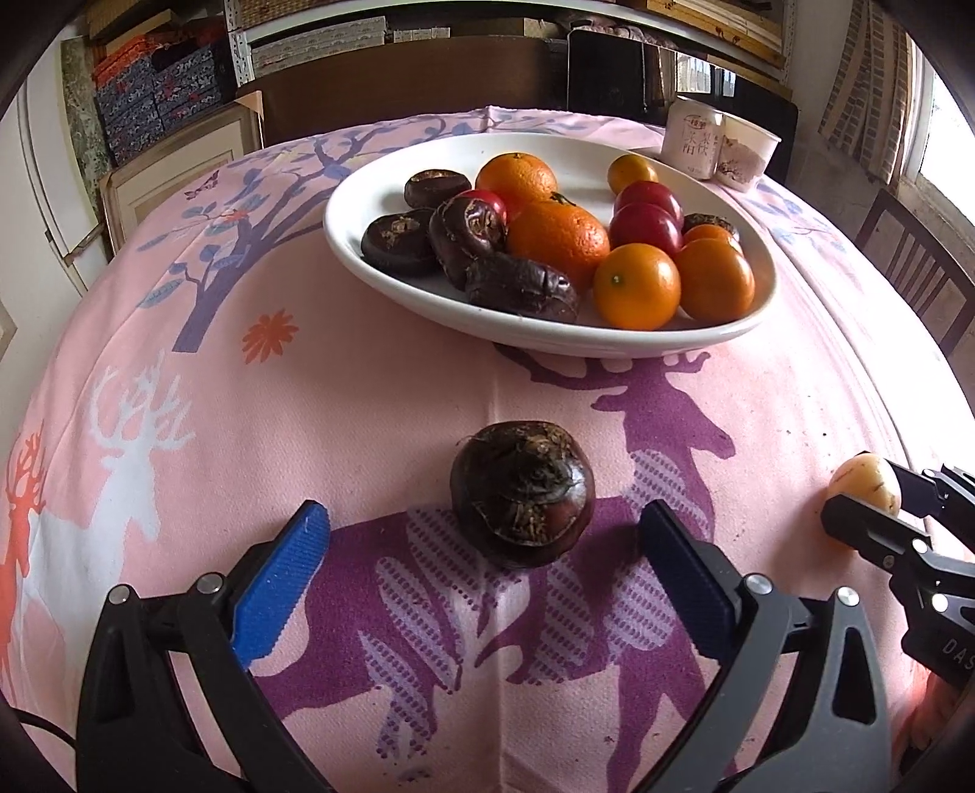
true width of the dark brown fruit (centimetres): 3.9
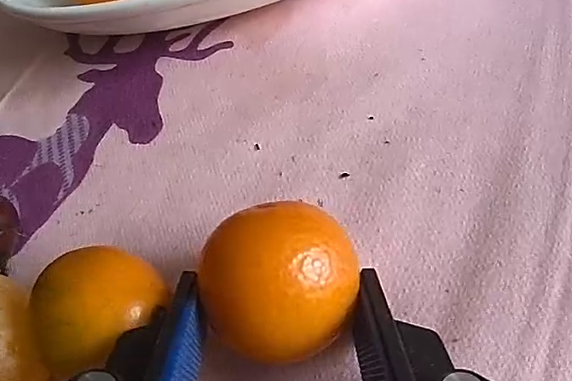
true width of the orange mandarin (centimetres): 3.4
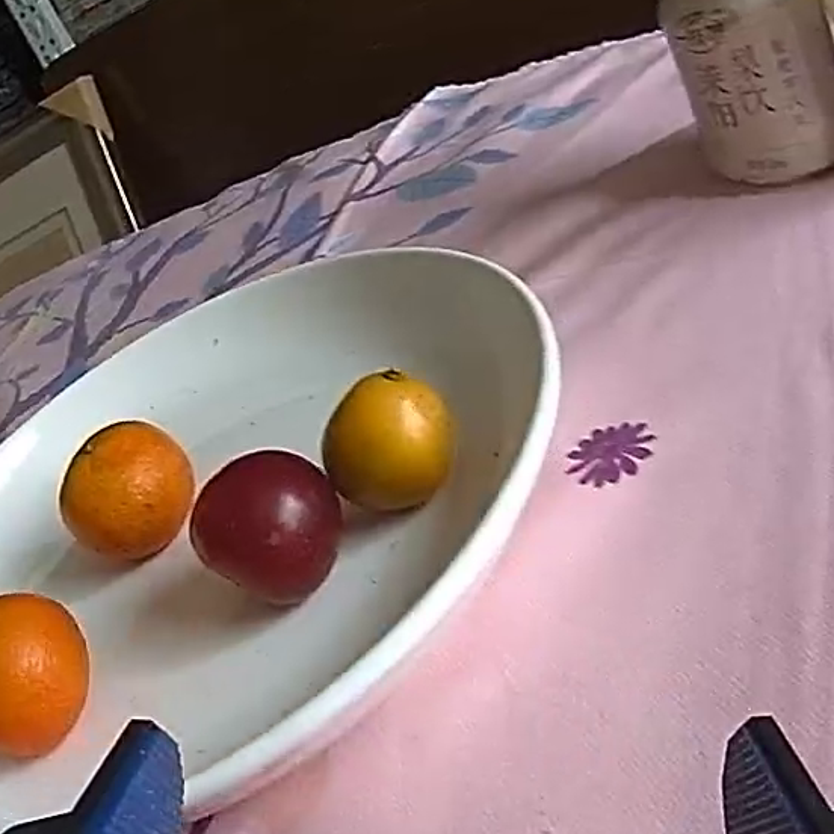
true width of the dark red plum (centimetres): 4.0
